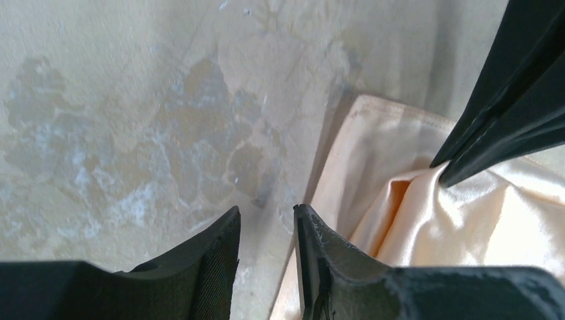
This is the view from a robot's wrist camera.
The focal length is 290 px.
the depth at the point at [484, 235]? Write numbers in words.
One hundred seventy-six millimetres

checking depth order, the point at [346, 243] or the point at [402, 227] nearer the camera?
The point at [346, 243]

dist the point at [402, 227] to the point at [346, 243]? Write numbers in words.
Eighty millimetres

quick q: the point at [116, 79] under 90 millimetres from the cam?
No

In this image, is the point at [41, 186] over 300 millimetres away from the camera?
No

how far is the point at [116, 79] from the point at [384, 257] in real life
Write numbers in words.
One hundred seventy-seven millimetres

